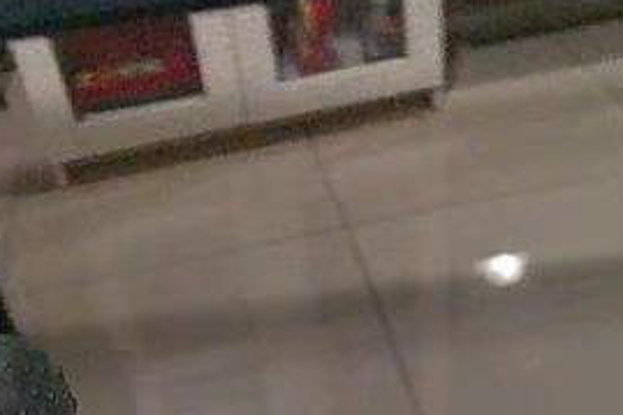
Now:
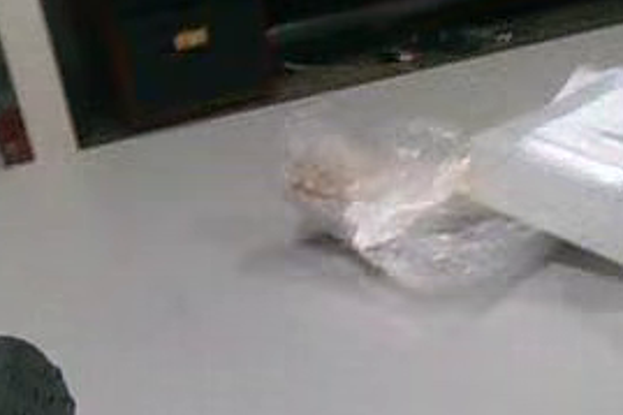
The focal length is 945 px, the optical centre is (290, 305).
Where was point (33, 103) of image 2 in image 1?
out of view
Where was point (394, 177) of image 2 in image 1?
out of view
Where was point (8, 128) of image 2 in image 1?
out of view
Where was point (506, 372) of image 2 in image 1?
out of view
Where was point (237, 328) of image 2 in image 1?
out of view
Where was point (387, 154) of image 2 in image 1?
out of view
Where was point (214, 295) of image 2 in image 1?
out of view
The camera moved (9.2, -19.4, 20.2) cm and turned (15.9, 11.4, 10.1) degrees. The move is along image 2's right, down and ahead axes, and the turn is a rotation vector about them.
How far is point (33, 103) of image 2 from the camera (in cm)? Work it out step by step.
In image 1: out of view, so can't triangulate
Depth ≈ 124.3 cm
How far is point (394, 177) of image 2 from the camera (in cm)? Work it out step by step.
In image 1: out of view, so can't triangulate
Depth ≈ 48.0 cm
